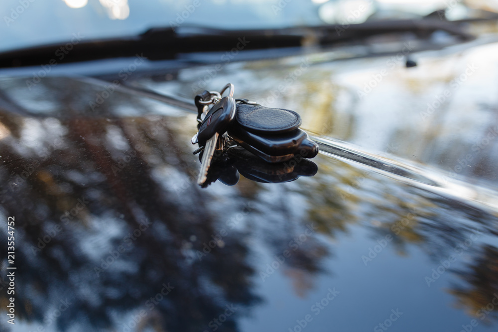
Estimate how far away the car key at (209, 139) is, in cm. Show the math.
Opposite edges: (234, 98), (197, 181)
Actual size ≈ 5.6 cm
Apparent size = √((234 - 197)² + (181 - 98)²) = 91 px
Focal length ≈ 530 px
Distance = focal length · actual size / apparent size = 530 · 5.6 / 91 = 32.6 cm
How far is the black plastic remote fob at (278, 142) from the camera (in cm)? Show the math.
Opposite edges: (233, 140), (318, 145)
Actual size ≈ 5.2 cm
Apparent size = √((318 - 233)² + (145 - 140)²) = 85 px
Distance = focal length · actual size / apparent size = 530 · 5.2 / 85 = 32.4 cm
